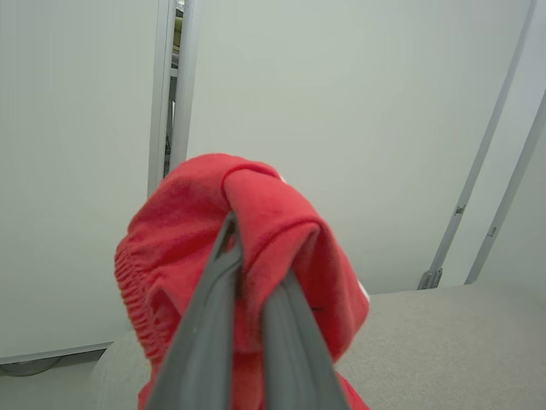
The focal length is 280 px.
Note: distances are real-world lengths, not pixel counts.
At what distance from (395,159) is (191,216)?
84.4 centimetres

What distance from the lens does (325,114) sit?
0.684 m

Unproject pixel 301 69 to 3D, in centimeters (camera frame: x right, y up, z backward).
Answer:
(6.2, 29.9, -61.4)

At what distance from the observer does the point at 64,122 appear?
463 millimetres

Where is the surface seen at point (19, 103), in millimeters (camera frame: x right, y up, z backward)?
(-430, 172, -421)

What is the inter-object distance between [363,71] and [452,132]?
418mm

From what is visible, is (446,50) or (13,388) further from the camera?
(446,50)

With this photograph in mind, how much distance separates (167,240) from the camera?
107 millimetres

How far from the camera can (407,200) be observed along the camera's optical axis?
0.934 m

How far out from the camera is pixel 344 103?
69.5cm

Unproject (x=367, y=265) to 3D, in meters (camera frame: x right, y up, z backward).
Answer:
(0.324, -0.208, -0.985)

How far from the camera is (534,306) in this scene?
2.333 ft

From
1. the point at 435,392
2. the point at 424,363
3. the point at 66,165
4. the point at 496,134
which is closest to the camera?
the point at 435,392

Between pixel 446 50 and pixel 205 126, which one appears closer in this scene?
pixel 205 126

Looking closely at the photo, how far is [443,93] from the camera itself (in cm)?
81.8

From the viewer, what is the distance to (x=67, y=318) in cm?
59.5

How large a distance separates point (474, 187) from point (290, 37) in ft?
2.945

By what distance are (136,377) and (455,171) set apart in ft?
3.520

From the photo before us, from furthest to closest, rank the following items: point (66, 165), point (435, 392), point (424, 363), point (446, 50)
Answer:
1. point (446, 50)
2. point (66, 165)
3. point (424, 363)
4. point (435, 392)

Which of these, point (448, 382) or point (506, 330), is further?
point (506, 330)

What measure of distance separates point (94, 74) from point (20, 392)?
73.0 centimetres

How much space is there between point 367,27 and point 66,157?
699 millimetres

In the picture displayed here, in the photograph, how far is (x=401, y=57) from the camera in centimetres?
70.8
